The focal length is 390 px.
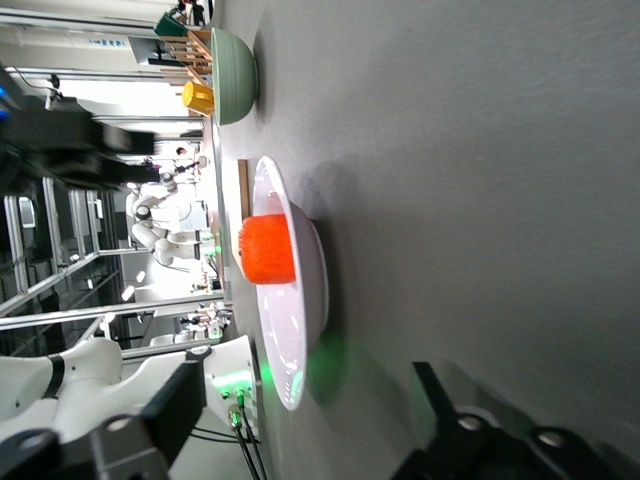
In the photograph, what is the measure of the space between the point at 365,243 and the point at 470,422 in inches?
5.26

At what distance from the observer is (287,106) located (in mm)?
387

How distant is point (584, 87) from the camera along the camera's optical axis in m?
0.094

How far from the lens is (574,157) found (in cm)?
9.8

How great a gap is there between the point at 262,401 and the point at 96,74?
1.934 meters

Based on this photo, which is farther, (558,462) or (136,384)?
(136,384)

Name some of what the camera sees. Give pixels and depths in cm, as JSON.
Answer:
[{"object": "orange", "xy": [267, 250], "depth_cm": 31.2}]

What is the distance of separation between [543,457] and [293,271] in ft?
0.796

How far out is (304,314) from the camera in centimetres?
24.2

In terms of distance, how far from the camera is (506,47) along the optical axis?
116 millimetres

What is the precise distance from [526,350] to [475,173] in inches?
2.36

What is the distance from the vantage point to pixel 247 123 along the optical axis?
0.662m

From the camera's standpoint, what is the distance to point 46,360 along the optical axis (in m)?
0.751

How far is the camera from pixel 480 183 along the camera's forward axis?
0.431ft

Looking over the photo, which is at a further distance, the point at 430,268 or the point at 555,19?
the point at 430,268

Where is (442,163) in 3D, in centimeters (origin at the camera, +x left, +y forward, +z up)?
(-4.7, 15.1, 3.1)

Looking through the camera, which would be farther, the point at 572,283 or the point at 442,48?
the point at 442,48

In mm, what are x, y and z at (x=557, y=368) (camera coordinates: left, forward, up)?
(-66, 108, -36)
